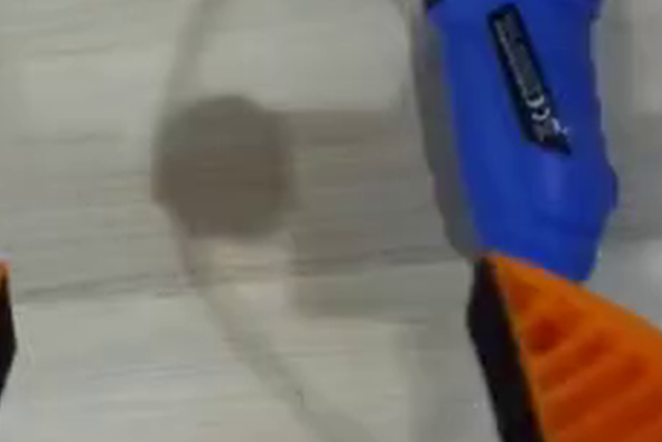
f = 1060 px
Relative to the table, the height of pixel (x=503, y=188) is 4.2 cm.
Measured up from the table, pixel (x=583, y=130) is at 4.0 cm.
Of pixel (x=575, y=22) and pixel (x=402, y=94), pixel (x=575, y=22) is higher.
